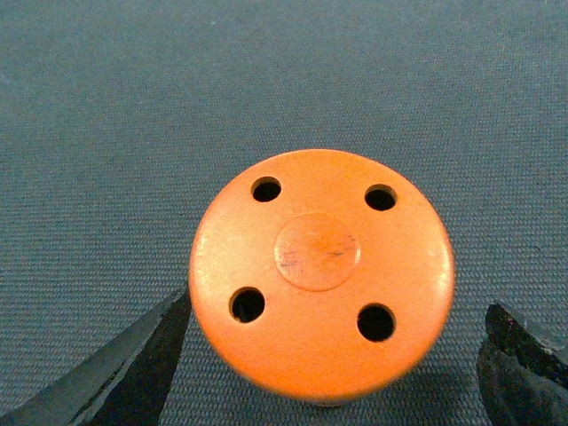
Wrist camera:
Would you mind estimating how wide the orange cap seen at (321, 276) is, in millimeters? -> 53
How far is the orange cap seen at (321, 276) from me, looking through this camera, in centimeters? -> 6.8
